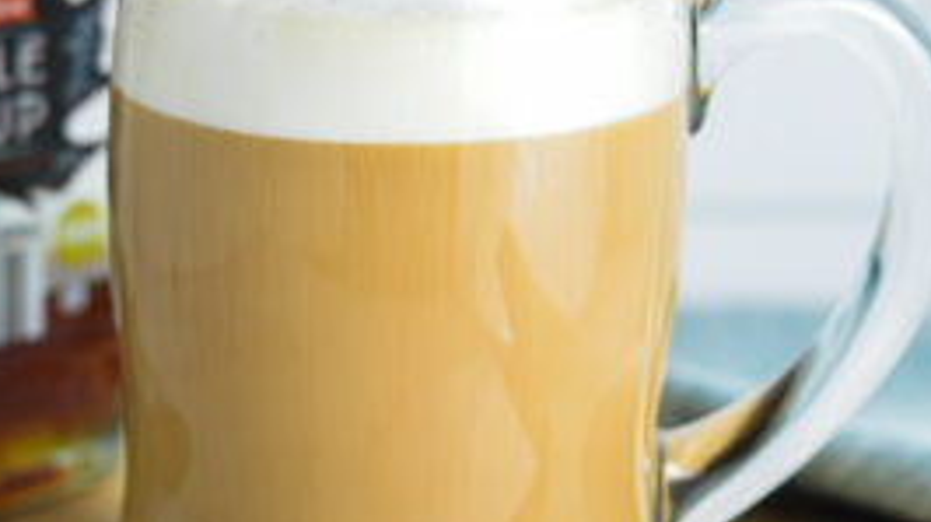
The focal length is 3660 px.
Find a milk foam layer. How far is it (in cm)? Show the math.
Pixel: (404, 19)
Edge pixels: (117, 40), (684, 12)
Size in the image = sqrt((684 - 117)^2 + (40 - 12)^2) = 568 px
Real size ≈ 7.6 cm
Depth = focal length * real size / size in the image = 3660 * 7.6 / 568 = 49.0 cm
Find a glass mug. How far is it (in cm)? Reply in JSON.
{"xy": [442, 303], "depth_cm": 49.5}
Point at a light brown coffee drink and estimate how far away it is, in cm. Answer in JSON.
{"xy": [393, 397], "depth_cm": 50.0}
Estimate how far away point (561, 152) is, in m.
0.493
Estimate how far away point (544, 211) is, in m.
0.495
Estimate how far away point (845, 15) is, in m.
0.514
